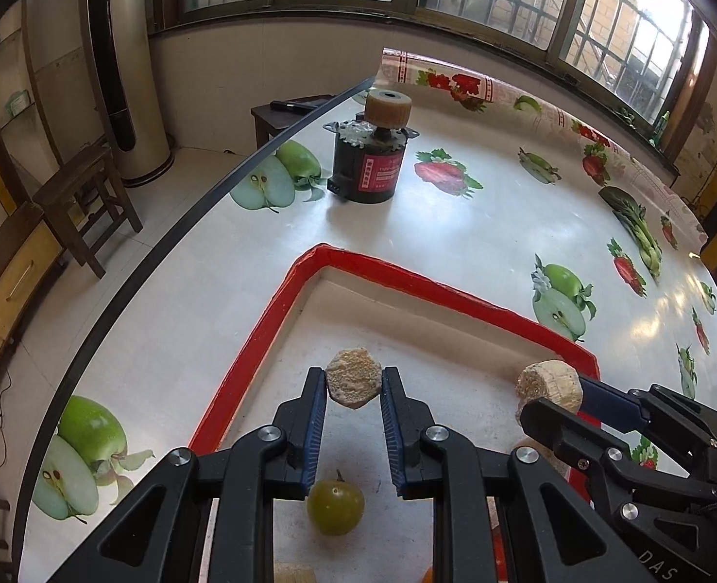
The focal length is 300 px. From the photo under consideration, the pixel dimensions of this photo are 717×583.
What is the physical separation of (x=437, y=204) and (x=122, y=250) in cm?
144.9

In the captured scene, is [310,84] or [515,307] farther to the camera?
[310,84]

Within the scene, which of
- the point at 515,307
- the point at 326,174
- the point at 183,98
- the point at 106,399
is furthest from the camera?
the point at 183,98

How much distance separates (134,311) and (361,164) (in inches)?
7.35

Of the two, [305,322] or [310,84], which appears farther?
[310,84]

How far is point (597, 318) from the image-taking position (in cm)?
20.9

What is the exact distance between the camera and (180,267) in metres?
0.16

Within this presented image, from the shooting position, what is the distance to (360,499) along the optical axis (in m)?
0.11

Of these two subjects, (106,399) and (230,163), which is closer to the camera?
(106,399)

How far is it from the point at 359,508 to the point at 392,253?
167 millimetres

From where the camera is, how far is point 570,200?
321 millimetres

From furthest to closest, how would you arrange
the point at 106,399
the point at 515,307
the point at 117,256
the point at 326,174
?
the point at 117,256, the point at 326,174, the point at 515,307, the point at 106,399

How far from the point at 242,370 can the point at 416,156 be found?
0.923 ft

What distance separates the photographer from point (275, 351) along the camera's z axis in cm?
15.9

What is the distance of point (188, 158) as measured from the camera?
4.987 feet

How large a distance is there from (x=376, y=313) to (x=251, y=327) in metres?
0.07

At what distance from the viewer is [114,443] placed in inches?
4.17

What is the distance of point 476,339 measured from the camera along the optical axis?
0.18 metres

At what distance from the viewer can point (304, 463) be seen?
0.07 m

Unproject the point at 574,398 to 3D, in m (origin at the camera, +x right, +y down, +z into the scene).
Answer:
(0.102, 0.049, 0.107)

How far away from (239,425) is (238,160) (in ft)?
5.74

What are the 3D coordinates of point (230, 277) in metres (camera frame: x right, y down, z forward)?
(-0.081, -0.009, 0.178)

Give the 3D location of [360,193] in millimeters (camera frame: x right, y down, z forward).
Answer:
(2, -80, 236)
